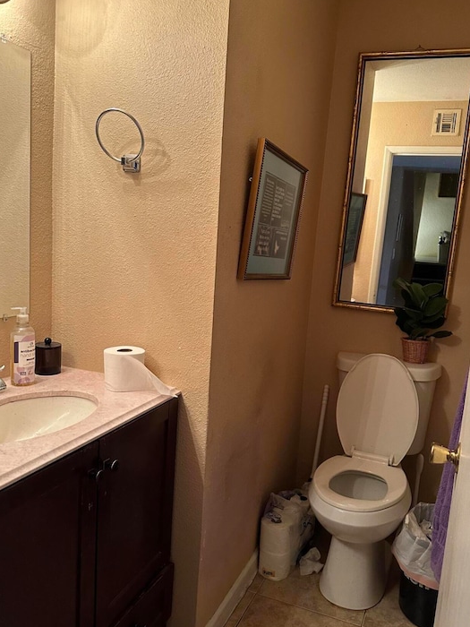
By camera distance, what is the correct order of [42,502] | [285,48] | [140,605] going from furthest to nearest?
1. [285,48]
2. [140,605]
3. [42,502]

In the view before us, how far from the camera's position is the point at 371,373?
231cm

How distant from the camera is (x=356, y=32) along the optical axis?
242 cm

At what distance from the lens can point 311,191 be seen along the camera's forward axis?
7.97ft

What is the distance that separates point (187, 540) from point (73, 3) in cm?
177

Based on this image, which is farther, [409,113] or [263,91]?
[409,113]

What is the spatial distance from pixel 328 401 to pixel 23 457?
5.89 feet

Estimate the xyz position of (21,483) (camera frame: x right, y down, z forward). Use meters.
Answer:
(-0.43, 0.34, 1.04)

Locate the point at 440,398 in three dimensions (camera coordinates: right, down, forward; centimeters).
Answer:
(98, 41, 241)

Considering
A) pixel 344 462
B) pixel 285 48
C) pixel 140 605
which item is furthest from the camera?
pixel 344 462

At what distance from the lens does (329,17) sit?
232 cm

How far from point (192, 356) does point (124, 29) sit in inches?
40.3

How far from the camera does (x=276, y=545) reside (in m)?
2.16

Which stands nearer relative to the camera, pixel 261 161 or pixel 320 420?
pixel 261 161

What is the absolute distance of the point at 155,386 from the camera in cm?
158

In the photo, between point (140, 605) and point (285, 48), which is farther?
point (285, 48)

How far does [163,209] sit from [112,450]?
733 mm

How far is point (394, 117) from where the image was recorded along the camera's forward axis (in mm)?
2386

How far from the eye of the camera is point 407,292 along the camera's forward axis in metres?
2.33

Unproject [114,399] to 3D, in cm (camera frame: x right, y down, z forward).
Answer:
(-35, 25, 150)

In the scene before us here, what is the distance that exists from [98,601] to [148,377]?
0.61 metres

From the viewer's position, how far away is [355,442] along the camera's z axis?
2351 millimetres

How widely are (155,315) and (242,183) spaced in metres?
0.51
